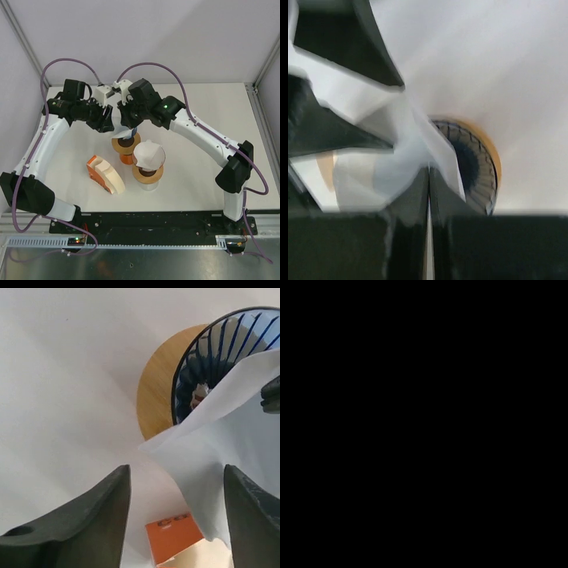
the point at (167,497) vs the white paper coffee filter at pixel (272,451) depth delta (cm): 23.2
the dark ribbed dripper at pixel (240,347) vs the point at (170,442) depth delta (cm): 3.9
the point at (184,320) vs the point at (164,455) depth delta (cm): 23.3
the point at (169,310) vs the point at (166,363) depth delta (cm): 13.7
the point at (7,366) camera depth (cm): 35.7
Euclidean the white paper coffee filter at pixel (272,451)–the dark ribbed dripper at pixel (240,347) (cm): 6.4
